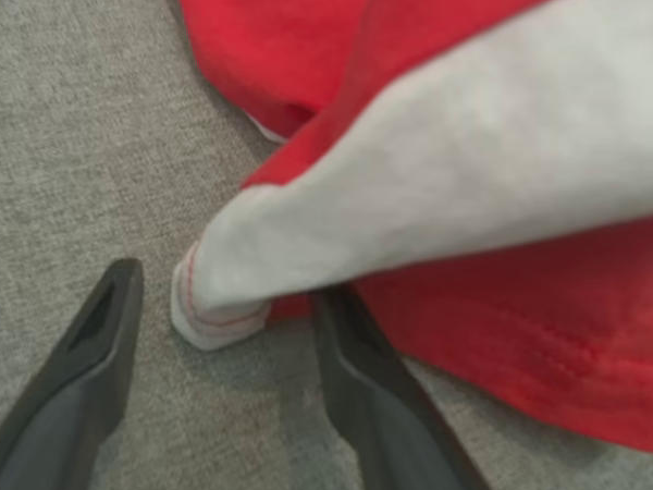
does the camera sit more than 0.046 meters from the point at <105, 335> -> Yes
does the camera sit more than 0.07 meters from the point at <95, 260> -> Yes
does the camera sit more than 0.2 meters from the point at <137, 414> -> No
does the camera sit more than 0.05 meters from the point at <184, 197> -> Yes
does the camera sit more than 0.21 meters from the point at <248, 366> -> No
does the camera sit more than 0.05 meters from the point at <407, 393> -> Yes
